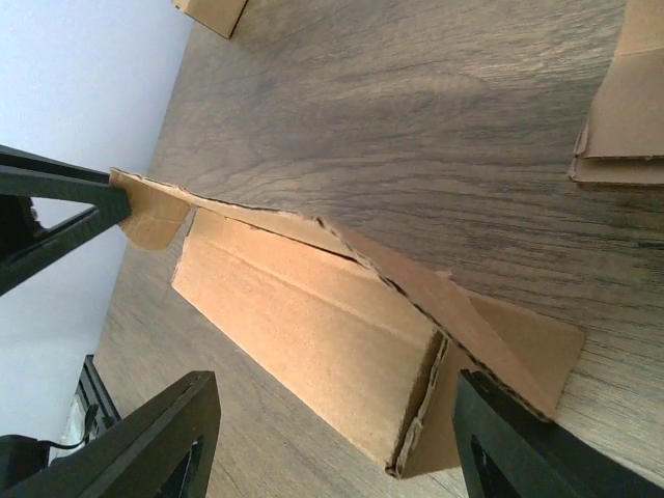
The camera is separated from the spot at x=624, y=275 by 152 mm.
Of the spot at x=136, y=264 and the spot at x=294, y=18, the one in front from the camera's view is the spot at x=294, y=18.
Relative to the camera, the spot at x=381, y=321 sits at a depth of 115 mm.
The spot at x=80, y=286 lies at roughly 694 mm from the camera.
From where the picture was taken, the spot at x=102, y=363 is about 628 mm away.
